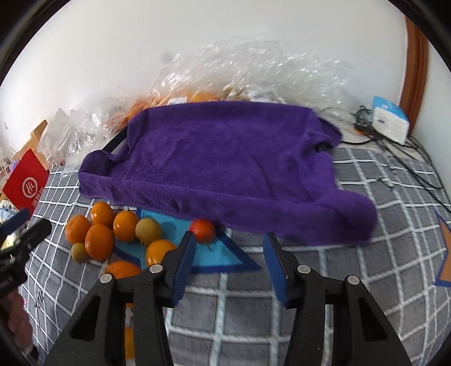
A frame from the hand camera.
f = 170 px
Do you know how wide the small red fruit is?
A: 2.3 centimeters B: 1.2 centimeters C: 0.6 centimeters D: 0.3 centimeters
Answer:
A: 2.3 centimeters
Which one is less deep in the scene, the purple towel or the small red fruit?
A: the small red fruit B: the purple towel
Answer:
A: the small red fruit
